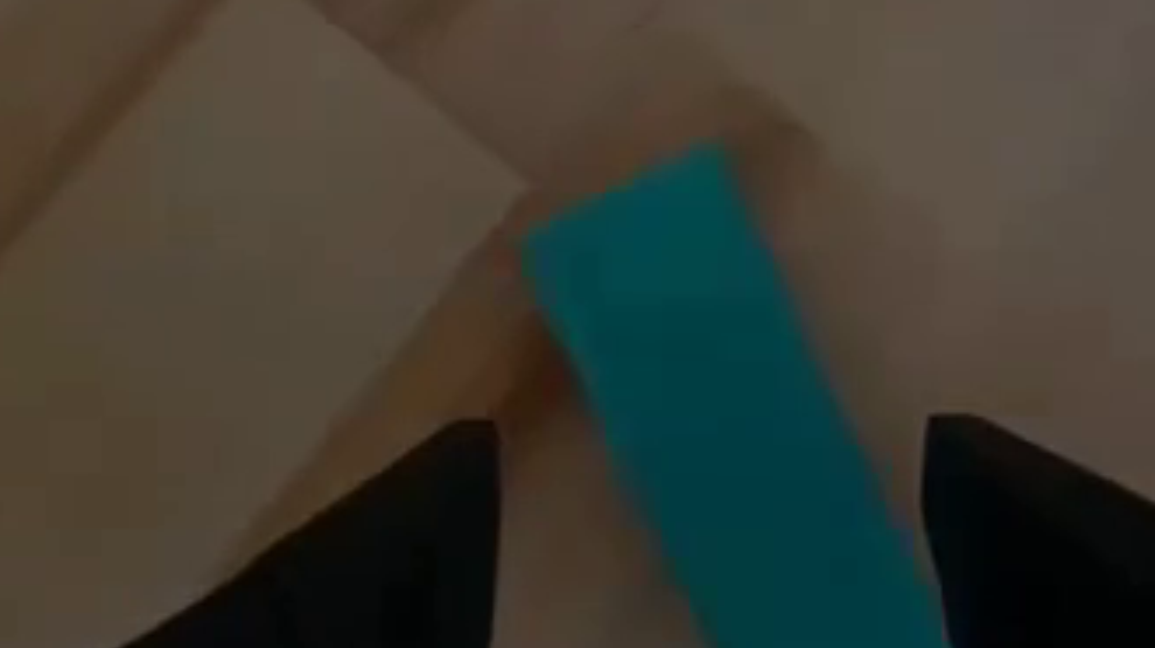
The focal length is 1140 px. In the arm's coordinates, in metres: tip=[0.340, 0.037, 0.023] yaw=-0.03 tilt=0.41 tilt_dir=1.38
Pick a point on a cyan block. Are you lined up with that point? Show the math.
Cyan block: pixel (729, 551)
Going straight down, the gripper lands at: (700, 457)
Gap right in the picture: about 0.003 m
Gap up in the picture: about -0.010 m
Picture right, in the arm's axes = (cos(yaw), sin(yaw)) = (cos(-0.03), sin(-0.03)) = (1.000, -0.030)
Picture up, in the arm's axes = (-sin(yaw), cos(yaw)) = (0.030, 1.000)
Move = gap right * picture right + gap up * picture up = 0.003 * (1.000, -0.030) + (-0.010) * (0.030, 1.000) = (0.003, -0.010) m
Goal = tip + move = (0.340, 0.037) + (0.003, -0.010) = (0.343, 0.027) m
Distance to move = sqrt(0.003^2 + (-0.010)^2) = 0.010 m
Lined up (within 0.02 m)? 0.010 < 0.02, so yes
